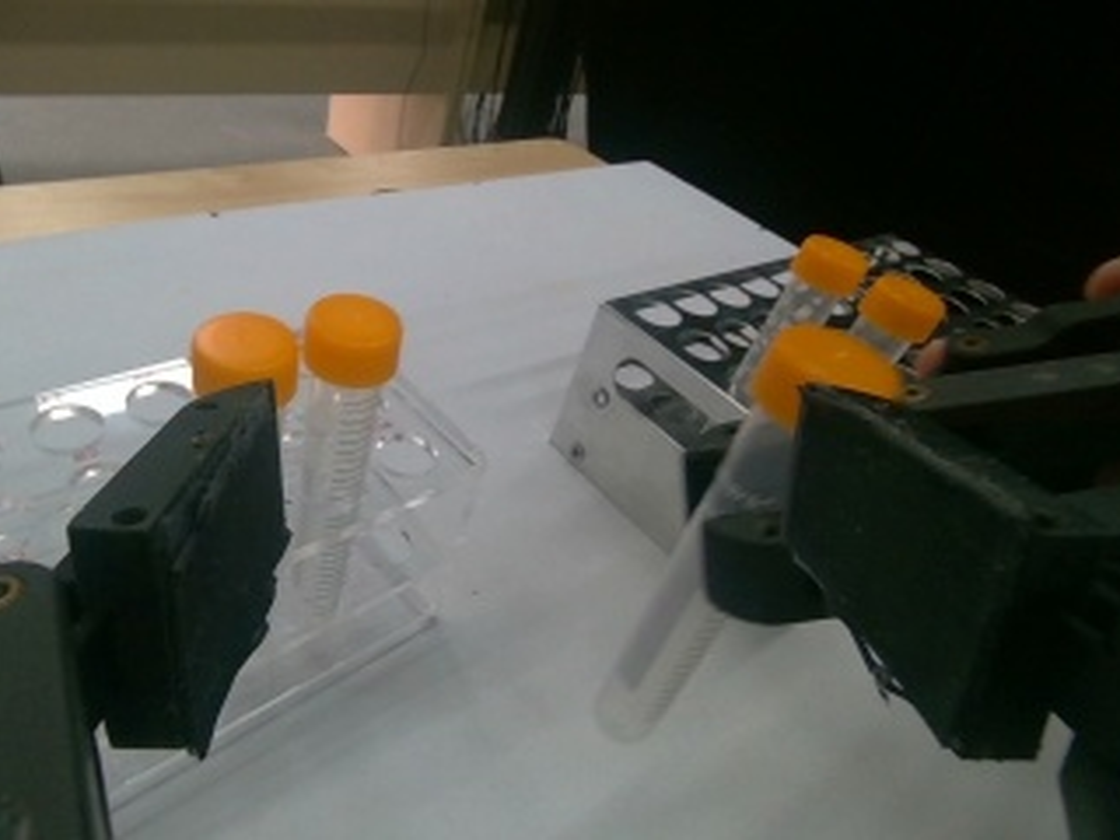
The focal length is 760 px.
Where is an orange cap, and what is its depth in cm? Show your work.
Pixel: (351, 323)
Opposite edges: (306, 341), (400, 341)
Size in pixels = 400 - 306 = 94 px
Real size ~ 2.0 cm
Depth = focal length * real size / size in pixels = 760 * 2.0 / 94 = 16.2 cm
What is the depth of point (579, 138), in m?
1.595
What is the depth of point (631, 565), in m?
0.293
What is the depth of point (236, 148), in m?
2.155
